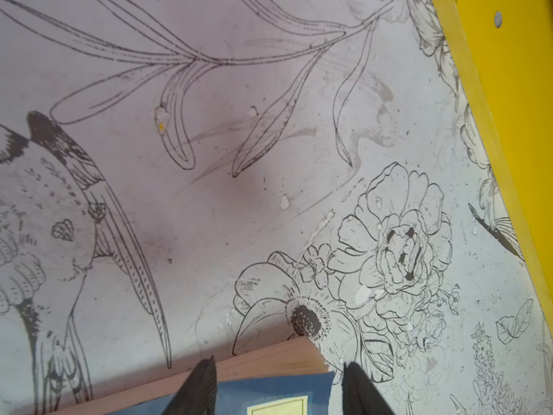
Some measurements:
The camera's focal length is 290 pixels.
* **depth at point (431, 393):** 22.6 centimetres
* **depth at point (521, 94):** 22.0 centimetres
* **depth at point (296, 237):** 15.6 centimetres
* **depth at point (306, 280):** 16.1 centimetres
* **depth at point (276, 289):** 15.4 centimetres
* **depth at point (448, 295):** 22.3 centimetres
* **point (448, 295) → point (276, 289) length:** 15.2 centimetres
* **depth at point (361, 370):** 8.4 centimetres
